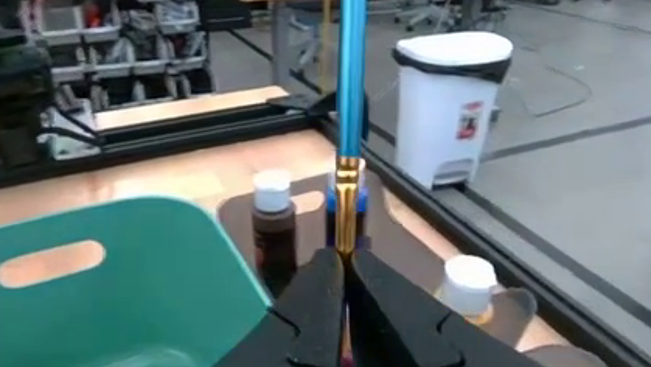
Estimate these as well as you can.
<question>How far is the spot at pixel (x=647, y=145) from me, looking through this camera? [m]</question>
<answer>2.64 m.</answer>
<question>How far is the spot at pixel (x=420, y=92) from me, looking through this camera? [m]</question>
<answer>2.00 m.</answer>
<question>How far is the spot at pixel (x=438, y=151) from me, looking through this camera? [m]</question>
<answer>2.11 m.</answer>
<question>How far is the spot at pixel (x=171, y=55) from me, looking through this camera? [m]</question>
<answer>2.15 m.</answer>
<question>How far is the spot at pixel (x=519, y=338) from me, looking through this camera? [m]</question>
<answer>0.28 m.</answer>
